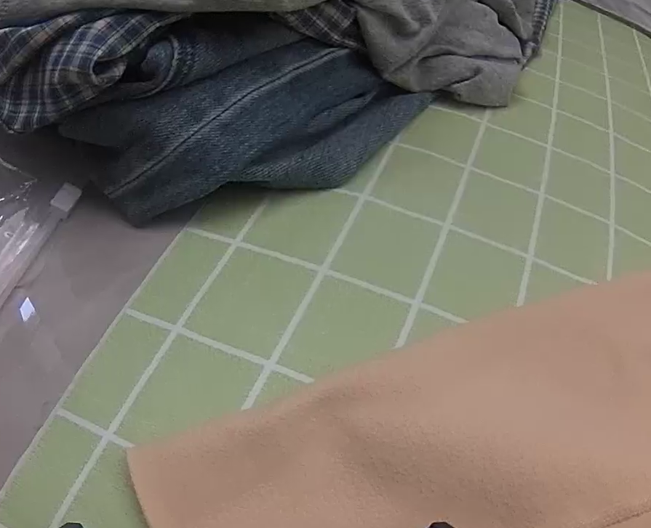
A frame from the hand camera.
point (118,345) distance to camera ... 187 millimeters.
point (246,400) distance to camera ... 174 millimeters.
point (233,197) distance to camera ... 239 millimeters.
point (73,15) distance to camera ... 180 millimeters.
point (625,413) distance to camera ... 175 millimeters.
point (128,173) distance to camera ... 216 millimeters.
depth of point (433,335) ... 192 millimeters.
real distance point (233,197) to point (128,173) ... 47 millimeters.
